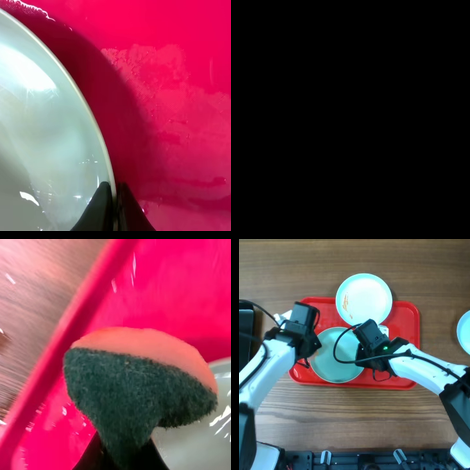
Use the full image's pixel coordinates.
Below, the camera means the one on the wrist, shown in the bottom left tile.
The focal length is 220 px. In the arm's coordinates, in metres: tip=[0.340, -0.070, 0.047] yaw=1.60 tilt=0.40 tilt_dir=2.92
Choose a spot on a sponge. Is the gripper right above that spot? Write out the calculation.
Sponge: at (136, 388)
Going straight down, the gripper lands at: (121, 432)
Gap right in the picture ≈ 0.002 m
Gap up in the picture ≈ 0.024 m
Picture right, in the arm's axes = (cos(yaw), sin(yaw)) = (cos(1.60), sin(1.60)) = (-0.029, 1.000)
Picture up, in the arm's axes = (-sin(yaw), cos(yaw)) = (-1.000, -0.029)
Move = gap right × picture right + gap up × picture up = 0.002 × (-0.029, 1.000) + 0.024 × (-1.000, -0.029) = (-0.024, 0.001) m
Goal = tip + move = (0.340, -0.070) + (-0.024, 0.001) = (0.316, -0.069) m
Distance to move = √((-0.024)² + 0.001²) = 0.024 m
Lined up (within 0.02 m)? 0.024 ≥ 0.02, so no
